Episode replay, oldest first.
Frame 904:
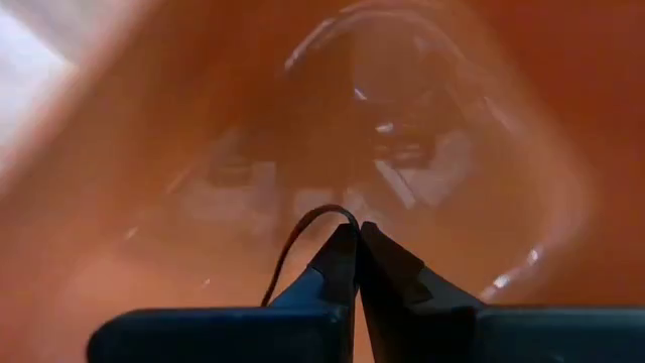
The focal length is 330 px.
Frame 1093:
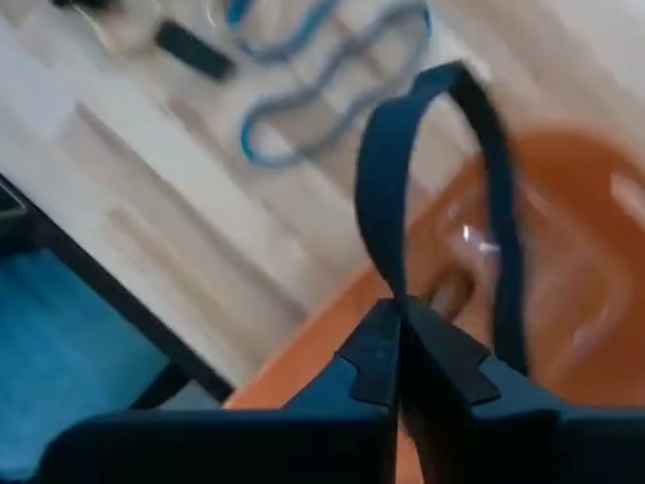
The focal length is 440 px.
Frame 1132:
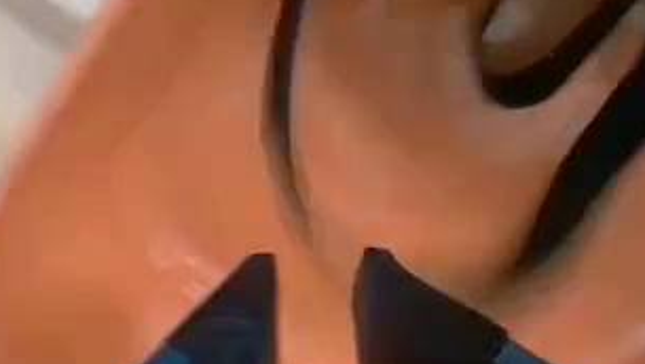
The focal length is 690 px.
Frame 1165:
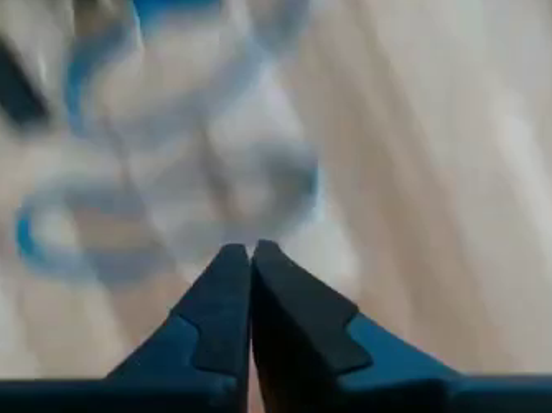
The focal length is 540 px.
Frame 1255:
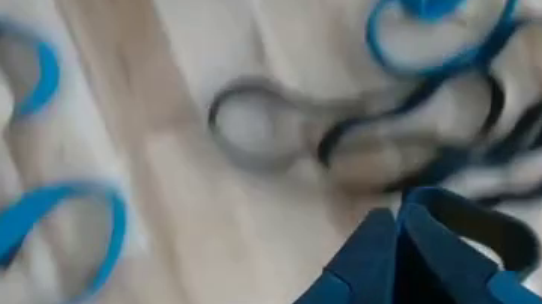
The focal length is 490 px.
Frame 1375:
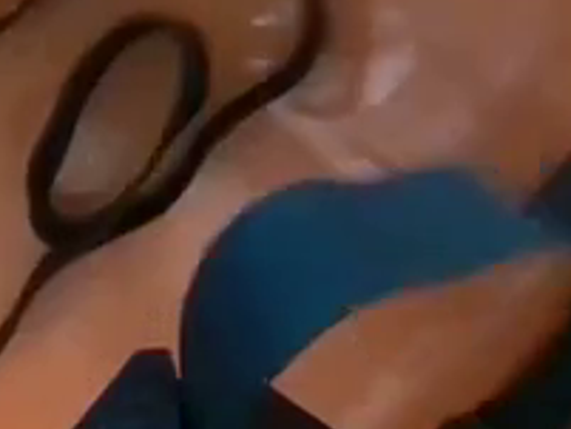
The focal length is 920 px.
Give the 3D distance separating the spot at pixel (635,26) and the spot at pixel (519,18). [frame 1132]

About 1.0 inches apart.

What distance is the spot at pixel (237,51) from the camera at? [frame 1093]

The camera is 12.6 inches from the spot at pixel (237,51).

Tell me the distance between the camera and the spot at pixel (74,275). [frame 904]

5.4 inches.

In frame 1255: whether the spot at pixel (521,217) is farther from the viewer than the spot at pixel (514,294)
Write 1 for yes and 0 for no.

1

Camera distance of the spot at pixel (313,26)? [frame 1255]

The depth is 10.0 inches.

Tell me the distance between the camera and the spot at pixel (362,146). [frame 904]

It's about 5.0 inches away.

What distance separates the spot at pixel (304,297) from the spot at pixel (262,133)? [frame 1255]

I get 7.4 inches.

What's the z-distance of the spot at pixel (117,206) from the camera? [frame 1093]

Estimated at 14.3 inches.

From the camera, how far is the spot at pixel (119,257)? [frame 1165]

11.0 inches, roughly.

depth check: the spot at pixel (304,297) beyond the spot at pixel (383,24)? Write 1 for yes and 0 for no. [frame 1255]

0

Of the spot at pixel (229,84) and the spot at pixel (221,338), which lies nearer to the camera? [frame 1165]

the spot at pixel (221,338)

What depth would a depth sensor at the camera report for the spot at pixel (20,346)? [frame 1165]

Depth: 11.2 inches.

